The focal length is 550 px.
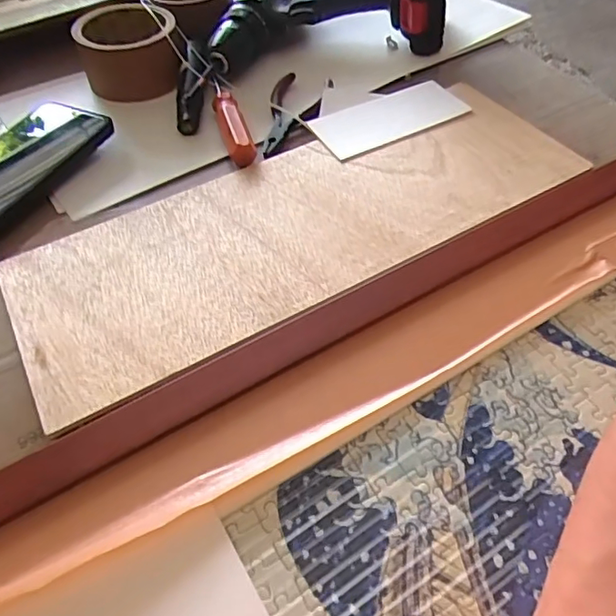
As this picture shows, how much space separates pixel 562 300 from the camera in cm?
33.0

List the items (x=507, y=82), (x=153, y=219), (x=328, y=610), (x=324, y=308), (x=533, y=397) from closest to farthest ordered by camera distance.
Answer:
(x=328, y=610)
(x=533, y=397)
(x=324, y=308)
(x=153, y=219)
(x=507, y=82)

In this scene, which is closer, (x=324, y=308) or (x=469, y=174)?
(x=324, y=308)

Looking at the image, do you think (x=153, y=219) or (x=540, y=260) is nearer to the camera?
(x=540, y=260)

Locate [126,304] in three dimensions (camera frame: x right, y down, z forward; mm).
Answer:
(-115, -2, 348)

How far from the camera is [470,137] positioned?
0.438 m

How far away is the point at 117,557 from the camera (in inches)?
9.63

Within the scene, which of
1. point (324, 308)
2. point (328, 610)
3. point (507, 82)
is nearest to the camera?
point (328, 610)

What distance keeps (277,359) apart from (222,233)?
0.120m

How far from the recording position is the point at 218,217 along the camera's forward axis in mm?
397

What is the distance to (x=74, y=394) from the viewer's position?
0.306 metres

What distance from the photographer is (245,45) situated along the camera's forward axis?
0.509 metres

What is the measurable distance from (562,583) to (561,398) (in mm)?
119

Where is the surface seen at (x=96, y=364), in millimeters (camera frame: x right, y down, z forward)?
(-122, 33, 319)

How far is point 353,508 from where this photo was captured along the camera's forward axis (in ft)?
0.866

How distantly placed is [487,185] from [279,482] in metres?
0.263

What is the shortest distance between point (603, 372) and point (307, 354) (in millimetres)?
168

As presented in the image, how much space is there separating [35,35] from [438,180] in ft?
1.304

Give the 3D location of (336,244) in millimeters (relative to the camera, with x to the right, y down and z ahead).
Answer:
(19, -43, 372)

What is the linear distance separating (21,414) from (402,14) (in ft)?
1.545

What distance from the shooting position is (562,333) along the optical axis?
32.1cm

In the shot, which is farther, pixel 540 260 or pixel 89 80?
pixel 89 80

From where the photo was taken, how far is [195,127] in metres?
0.468
